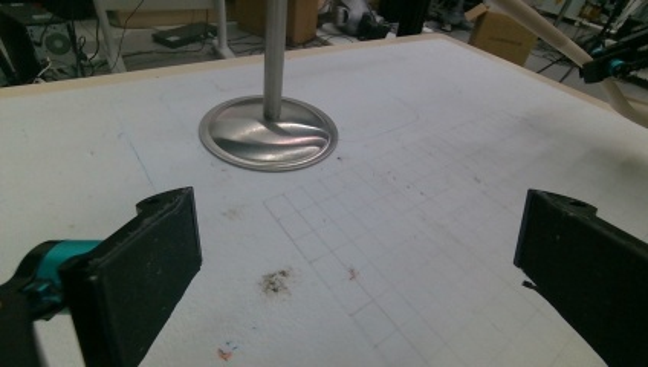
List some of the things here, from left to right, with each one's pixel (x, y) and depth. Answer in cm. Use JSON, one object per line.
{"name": "black electronic device", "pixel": [34, 38], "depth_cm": 125.2}
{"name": "brown cardboard box", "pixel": [141, 19], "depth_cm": 209.8}
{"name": "black electronic device", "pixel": [184, 35], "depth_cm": 205.3}
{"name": "round metal stand", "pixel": [269, 132], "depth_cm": 35.8}
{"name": "brown cardboard box", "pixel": [497, 34], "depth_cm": 216.9}
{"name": "black electronic device", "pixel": [593, 272], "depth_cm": 8.5}

